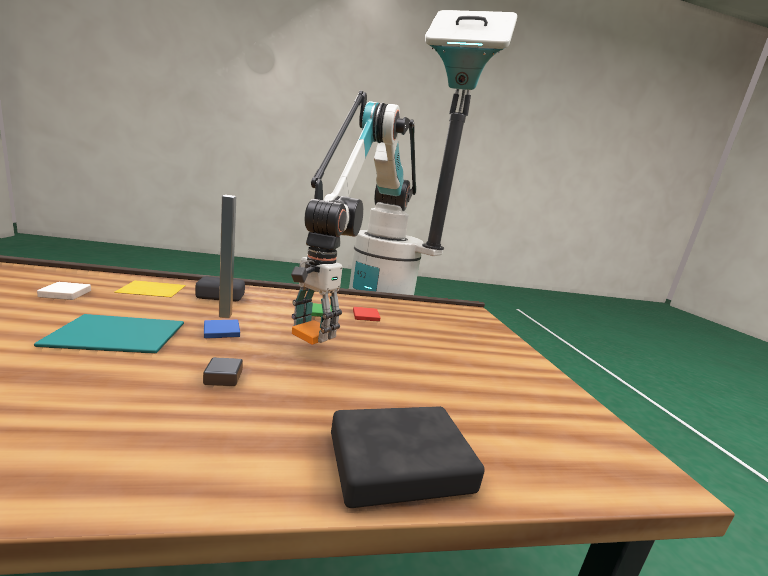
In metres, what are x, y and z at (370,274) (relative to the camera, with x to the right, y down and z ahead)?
(-0.054, -0.054, 1.441)

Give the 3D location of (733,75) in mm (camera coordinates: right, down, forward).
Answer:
(4902, -2980, 5020)

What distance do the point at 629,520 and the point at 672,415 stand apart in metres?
2.453

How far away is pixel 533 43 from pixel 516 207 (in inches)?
78.97

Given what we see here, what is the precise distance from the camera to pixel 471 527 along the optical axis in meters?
0.473

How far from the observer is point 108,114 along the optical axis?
397.3cm

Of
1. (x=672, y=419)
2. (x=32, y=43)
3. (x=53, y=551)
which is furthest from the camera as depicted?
(x=32, y=43)

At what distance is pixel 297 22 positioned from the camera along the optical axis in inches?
157.72

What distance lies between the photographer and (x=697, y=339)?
164.96 inches

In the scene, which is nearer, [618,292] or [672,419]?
[672,419]

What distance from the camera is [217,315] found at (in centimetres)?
97.6

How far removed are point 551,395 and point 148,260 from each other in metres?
4.303

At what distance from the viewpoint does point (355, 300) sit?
50.23 inches

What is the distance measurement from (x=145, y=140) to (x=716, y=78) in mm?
7527

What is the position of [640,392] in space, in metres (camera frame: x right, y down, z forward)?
(1.874, 0.763, 2.614)

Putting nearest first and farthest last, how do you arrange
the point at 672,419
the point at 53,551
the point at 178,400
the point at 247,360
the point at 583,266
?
the point at 53,551 → the point at 178,400 → the point at 247,360 → the point at 672,419 → the point at 583,266

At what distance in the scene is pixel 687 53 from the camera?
482.3 centimetres

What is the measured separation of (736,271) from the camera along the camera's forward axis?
496.9 cm

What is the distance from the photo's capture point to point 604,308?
4.964 metres

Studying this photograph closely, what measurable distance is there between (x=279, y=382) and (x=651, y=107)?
6.376m

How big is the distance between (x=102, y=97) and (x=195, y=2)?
1441 mm

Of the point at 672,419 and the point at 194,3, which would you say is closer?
the point at 672,419

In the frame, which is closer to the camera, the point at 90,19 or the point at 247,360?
the point at 247,360
